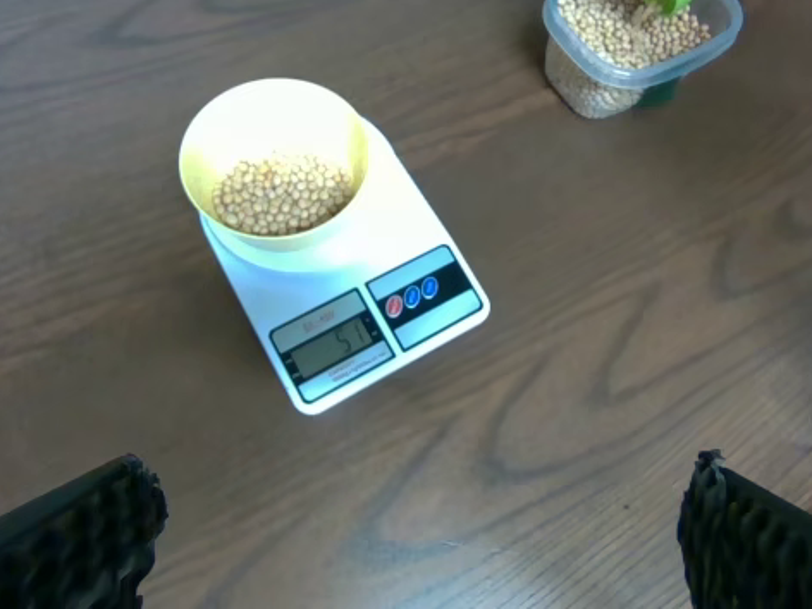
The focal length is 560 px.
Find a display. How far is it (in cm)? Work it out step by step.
Location: (344, 339)
Edge pixels: (296, 366), (366, 329)
Size in the image = √((366 - 296)² + (366 - 329)²) = 79 px
Actual size ≈ 5.2 cm
Depth = focal length · actual size / size in the image = 560 · 5.2 / 79 = 36.9 cm
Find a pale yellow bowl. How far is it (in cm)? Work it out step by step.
Location: (279, 116)
Edge pixels: (181, 174), (366, 156)
Size in the image = √((366 - 181)² + (174 - 156)²) = 186 px
Actual size ≈ 11.6 cm
Depth = focal length · actual size / size in the image = 560 · 11.6 / 186 = 34.9 cm
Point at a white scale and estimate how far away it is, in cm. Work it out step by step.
Location: (356, 301)
Edge pixels: (252, 321), (435, 216)
Size in the image = √((435 - 252)² + (321 - 216)²) = 211 px
Actual size ≈ 14.8 cm
Depth = focal length · actual size / size in the image = 560 · 14.8 / 211 = 39.3 cm
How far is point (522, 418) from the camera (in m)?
0.38
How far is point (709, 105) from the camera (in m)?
0.51
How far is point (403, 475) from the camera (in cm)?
36.1
